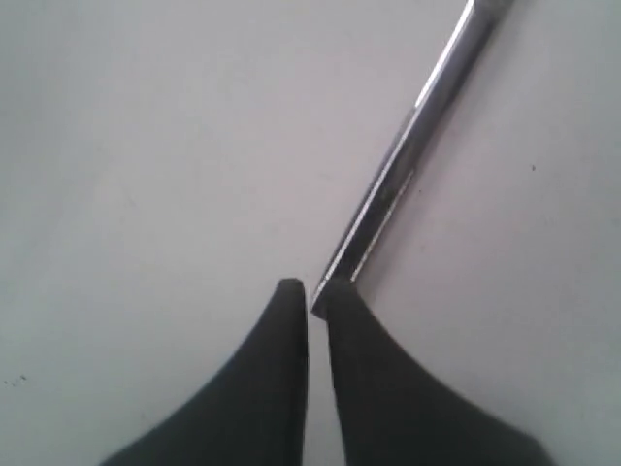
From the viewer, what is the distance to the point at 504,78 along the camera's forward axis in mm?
157

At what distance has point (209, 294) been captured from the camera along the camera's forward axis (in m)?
0.17

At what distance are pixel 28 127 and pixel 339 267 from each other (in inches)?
4.72

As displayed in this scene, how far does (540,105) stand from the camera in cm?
15.8

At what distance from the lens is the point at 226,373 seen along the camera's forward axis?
0.276 feet

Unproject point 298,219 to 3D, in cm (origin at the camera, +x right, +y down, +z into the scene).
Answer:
(-0.4, 0.2, 16.8)

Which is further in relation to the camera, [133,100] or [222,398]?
[133,100]

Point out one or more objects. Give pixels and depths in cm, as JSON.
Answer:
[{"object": "steel knife", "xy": [408, 160], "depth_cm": 16.1}]

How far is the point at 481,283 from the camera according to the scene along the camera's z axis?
164mm

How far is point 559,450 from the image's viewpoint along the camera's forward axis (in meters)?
0.17

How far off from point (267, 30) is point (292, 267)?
0.269ft

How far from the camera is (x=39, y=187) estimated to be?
0.17 meters

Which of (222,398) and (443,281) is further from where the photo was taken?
(443,281)

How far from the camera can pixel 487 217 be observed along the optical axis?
16.2 centimetres

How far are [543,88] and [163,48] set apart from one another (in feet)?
0.42

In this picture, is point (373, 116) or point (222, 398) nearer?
point (222, 398)

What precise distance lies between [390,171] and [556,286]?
0.07 meters

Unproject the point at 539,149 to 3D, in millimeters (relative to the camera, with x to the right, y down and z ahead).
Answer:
(76, -22, 159)
